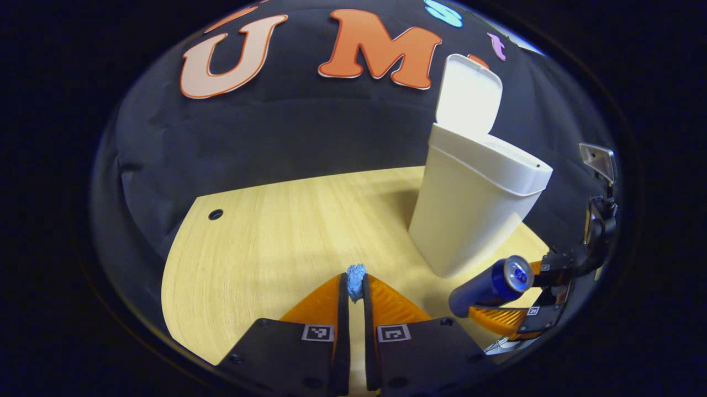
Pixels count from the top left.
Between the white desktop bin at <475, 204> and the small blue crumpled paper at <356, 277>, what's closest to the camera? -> The small blue crumpled paper.
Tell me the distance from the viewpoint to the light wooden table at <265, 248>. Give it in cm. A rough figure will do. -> 40 centimetres.
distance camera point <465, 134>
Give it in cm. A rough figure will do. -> 29 centimetres.
